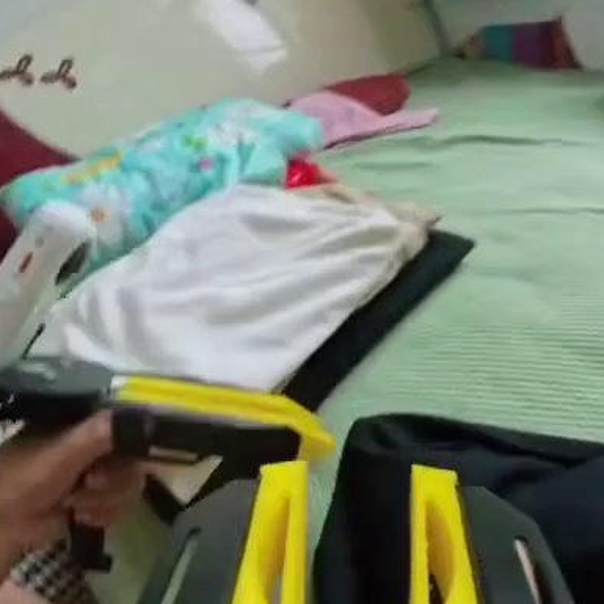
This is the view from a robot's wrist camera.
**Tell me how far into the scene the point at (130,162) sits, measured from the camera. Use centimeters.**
Approximately 74.7 cm.

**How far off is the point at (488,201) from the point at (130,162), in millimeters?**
Approximately 563 mm.

